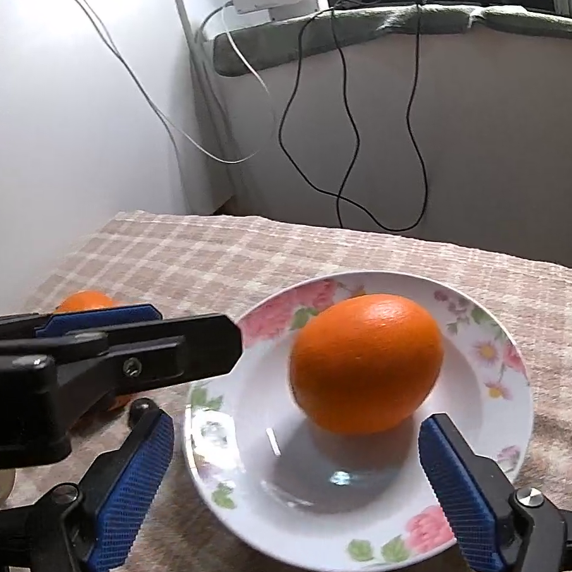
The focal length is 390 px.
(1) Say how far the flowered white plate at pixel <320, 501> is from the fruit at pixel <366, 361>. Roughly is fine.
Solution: 7 cm
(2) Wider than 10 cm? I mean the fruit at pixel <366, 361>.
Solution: nope
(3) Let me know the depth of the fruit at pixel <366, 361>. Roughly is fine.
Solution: 16 cm
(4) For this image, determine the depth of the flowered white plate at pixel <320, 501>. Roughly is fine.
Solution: 17 cm
